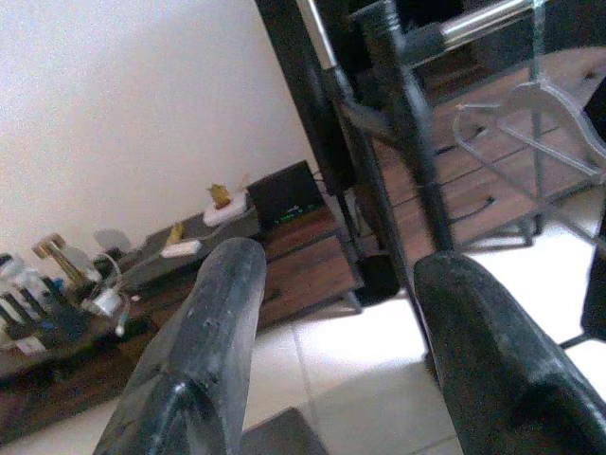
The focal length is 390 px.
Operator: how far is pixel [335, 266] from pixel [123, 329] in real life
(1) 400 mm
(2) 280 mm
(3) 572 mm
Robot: (3) 572 mm
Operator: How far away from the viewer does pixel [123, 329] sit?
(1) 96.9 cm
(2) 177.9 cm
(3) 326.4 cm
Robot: (1) 96.9 cm
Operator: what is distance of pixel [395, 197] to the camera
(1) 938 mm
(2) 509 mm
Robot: (1) 938 mm
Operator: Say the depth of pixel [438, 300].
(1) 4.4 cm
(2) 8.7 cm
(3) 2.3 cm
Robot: (2) 8.7 cm
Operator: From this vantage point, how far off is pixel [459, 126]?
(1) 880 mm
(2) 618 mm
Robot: (1) 880 mm
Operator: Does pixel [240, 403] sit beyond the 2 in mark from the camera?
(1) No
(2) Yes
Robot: (2) Yes
